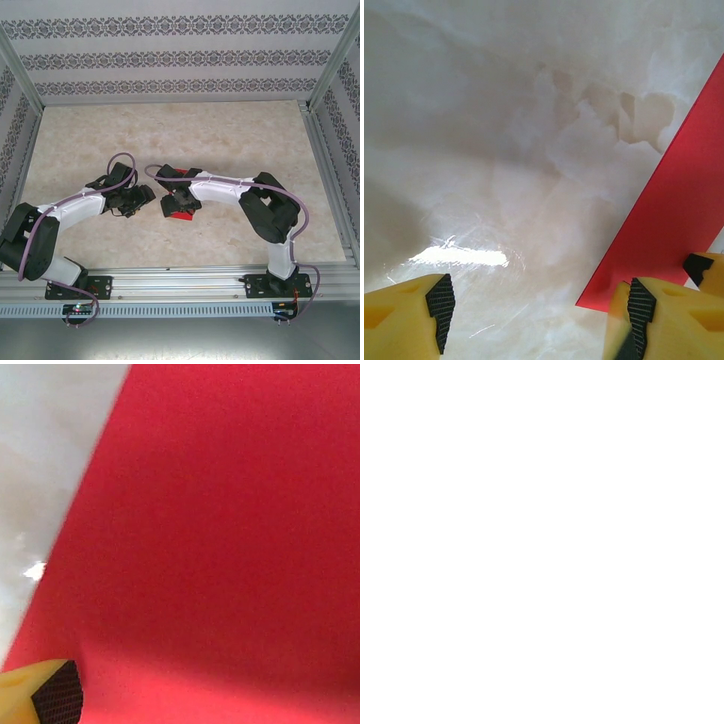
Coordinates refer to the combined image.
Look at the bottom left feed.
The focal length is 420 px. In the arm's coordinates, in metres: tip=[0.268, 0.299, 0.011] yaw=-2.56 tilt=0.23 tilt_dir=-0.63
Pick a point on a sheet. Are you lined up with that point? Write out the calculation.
Sheet: at (320, 497)
Where the gripper would land: (238, 675)
Error right in the image ≈ 0.017 m
Error up in the image ≈ 0.041 m
Image right, in the arm's axes = (cos(yaw), sin(yaw)) = (cos(-2.56), sin(-2.56)) = (-0.836, -0.549)
Image up, in the arm's axes = (-sin(yaw), cos(yaw)) = (0.549, -0.836)
Move = error right × image right + error up × image up = 0.017 × (-0.836, -0.549) + 0.041 × (0.549, -0.836) = (0.008, -0.044) m
Goal = tip + move = (0.268, 0.299) + (0.008, -0.044) = (0.276, 0.255) m
Distance to move = √(0.008² + (-0.044)²) = 0.045 m
Lined up (within 0.02 m)? 0.045 ≥ 0.02, so no
